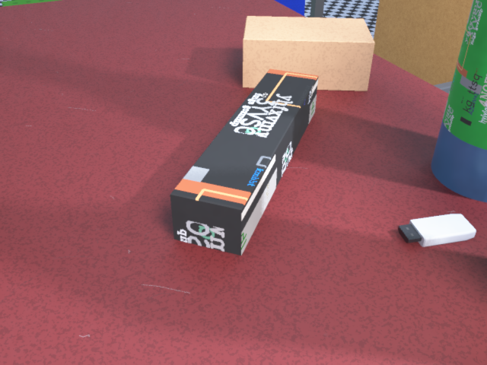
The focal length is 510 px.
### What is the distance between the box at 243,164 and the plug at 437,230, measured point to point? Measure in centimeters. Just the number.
12.8

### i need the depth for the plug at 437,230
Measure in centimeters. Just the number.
32.0

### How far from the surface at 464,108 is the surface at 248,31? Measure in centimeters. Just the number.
23.5

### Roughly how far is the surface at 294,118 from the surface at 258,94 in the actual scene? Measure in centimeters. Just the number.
4.6

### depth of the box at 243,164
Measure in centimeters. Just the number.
32.7

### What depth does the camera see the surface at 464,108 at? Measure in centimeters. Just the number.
33.9

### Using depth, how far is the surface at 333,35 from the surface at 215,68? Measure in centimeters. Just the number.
13.3

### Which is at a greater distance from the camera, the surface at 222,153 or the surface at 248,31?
surface at 248,31

